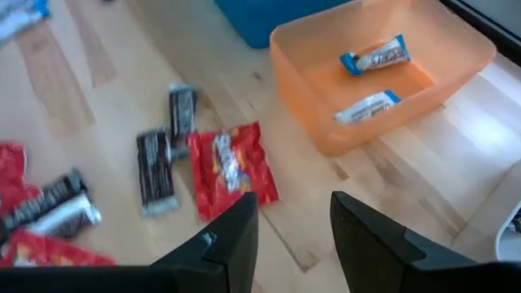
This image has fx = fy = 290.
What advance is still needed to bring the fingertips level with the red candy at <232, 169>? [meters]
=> To be level with the red candy at <232, 169>, the gripper must still advance 0.142 m.
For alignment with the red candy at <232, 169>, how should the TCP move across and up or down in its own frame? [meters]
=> Aligning the claw with the red candy at <232, 169> in the gripper frame takes 0.049 m left and 0.044 m down.
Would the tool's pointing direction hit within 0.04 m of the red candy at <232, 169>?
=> No.
